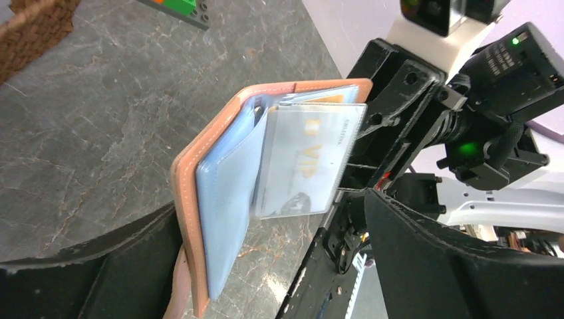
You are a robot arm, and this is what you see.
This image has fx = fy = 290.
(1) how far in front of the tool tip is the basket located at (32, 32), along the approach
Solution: 0.092 m.
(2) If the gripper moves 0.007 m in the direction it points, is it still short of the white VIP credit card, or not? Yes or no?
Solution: Yes.
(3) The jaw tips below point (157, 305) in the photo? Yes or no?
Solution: No.
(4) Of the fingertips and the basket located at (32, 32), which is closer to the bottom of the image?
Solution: The fingertips.
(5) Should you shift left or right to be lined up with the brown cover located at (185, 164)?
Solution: Left.
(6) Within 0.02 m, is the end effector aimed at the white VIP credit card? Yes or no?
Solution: No.
